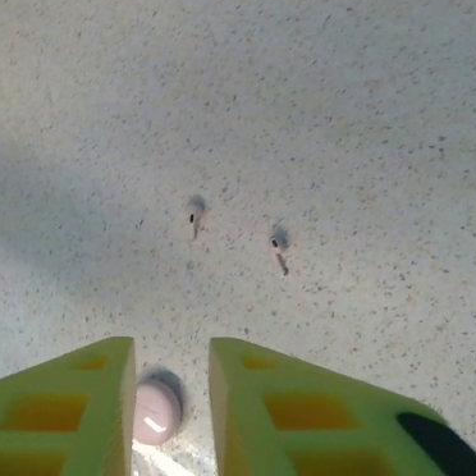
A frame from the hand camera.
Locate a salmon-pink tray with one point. not visible
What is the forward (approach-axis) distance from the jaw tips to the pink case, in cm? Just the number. 21.4
